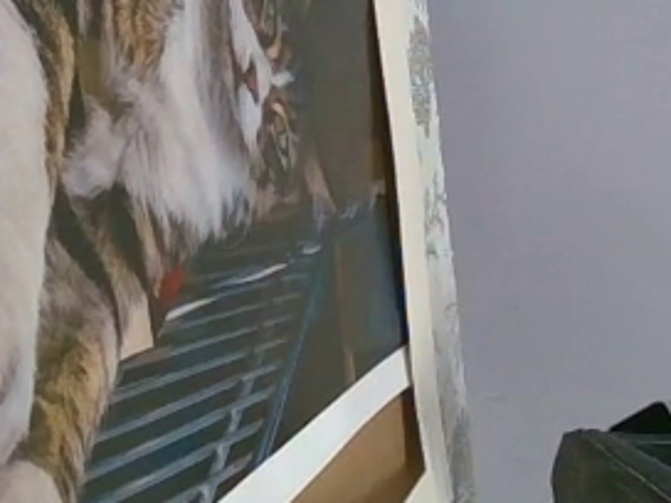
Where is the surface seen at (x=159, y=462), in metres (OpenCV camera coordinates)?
(-0.039, 0.046, 0.229)

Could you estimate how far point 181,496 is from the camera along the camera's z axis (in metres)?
0.238

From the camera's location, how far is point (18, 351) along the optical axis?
182 millimetres

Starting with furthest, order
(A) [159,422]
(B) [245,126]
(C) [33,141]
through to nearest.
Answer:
(B) [245,126]
(A) [159,422]
(C) [33,141]

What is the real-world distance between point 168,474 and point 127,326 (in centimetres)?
3.7

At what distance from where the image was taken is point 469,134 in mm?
623

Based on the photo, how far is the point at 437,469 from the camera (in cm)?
49.3

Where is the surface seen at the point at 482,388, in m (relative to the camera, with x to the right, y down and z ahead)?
(0.087, 0.083, 0.644)

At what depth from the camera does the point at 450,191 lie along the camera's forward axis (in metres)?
0.628

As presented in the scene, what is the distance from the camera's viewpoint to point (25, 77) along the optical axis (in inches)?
7.54

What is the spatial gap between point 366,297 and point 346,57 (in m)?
0.089

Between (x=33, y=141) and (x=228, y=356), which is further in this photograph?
(x=228, y=356)

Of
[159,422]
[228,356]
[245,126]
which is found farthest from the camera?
[245,126]

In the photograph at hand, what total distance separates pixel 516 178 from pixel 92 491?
453 mm

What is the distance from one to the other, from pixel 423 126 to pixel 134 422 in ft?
1.066

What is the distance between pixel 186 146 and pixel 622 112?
1.312ft

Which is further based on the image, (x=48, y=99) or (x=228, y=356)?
(x=228, y=356)

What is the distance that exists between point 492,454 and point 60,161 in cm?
49.3

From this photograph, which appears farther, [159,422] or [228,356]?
[228,356]

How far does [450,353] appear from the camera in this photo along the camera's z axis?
1.773 ft

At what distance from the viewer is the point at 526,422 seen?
64.1 centimetres

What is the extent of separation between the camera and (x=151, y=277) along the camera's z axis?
232mm

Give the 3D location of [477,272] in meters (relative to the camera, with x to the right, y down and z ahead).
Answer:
(0.082, 0.013, 0.633)
